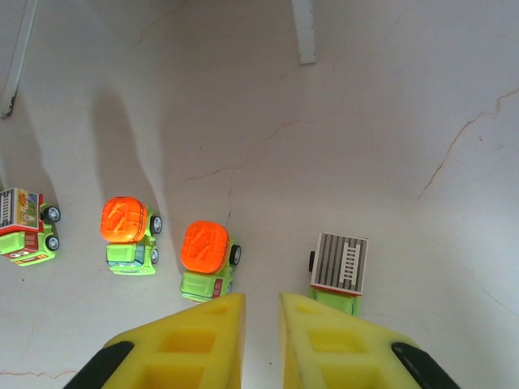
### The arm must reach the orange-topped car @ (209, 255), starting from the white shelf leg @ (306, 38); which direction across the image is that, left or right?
left

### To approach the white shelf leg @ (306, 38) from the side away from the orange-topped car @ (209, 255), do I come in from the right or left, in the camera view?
right

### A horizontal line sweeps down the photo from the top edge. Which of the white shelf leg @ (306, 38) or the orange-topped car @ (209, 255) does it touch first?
the white shelf leg

